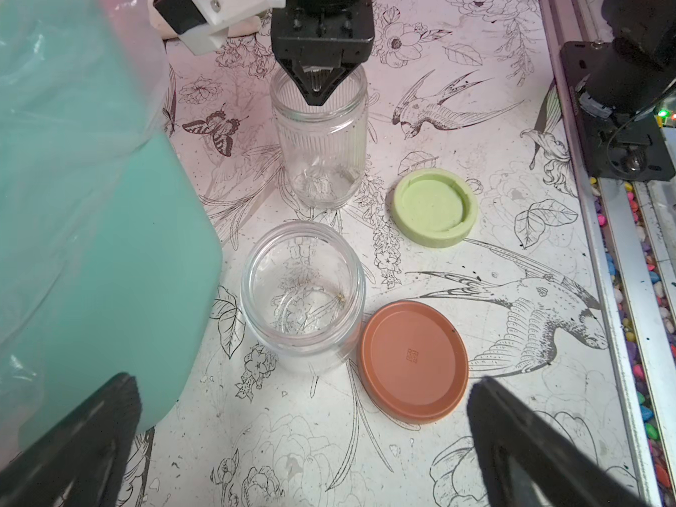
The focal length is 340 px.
- Which direction, as seen by the camera, would carry the pale green lid at x=436, y=202 toward the jar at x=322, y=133 rather than away from it: right or left?
= left
- Pulling a blind down over this picture from the top, which disappears first: the brown lid at x=412, y=354 or the pale green lid at x=436, y=202?
= the pale green lid
- If someone looked at this image through the back of the sheet, on which side of the pale green lid at x=436, y=202 would they see the jar, right or left?
= right
